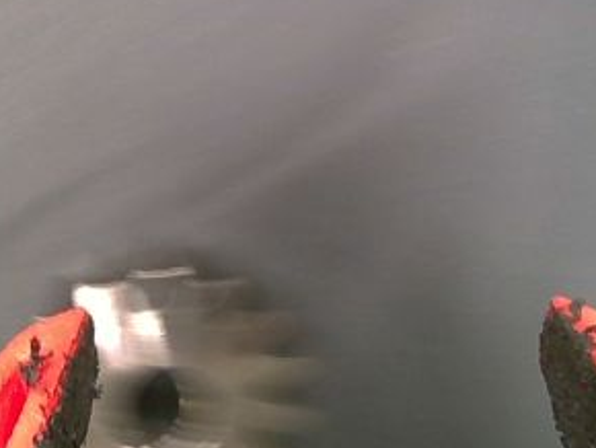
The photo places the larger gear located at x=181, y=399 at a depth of 16.2 cm.
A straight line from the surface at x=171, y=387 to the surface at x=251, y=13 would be 8.0 cm long.
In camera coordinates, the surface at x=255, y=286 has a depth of 17.6 cm.
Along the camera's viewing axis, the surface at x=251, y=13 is 16.8 cm out.
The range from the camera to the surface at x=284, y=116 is 17.2 cm.
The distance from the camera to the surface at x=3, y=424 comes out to 7.5 cm.
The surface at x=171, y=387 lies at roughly 16.1 cm from the camera.
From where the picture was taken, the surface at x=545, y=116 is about 18.4 cm away.
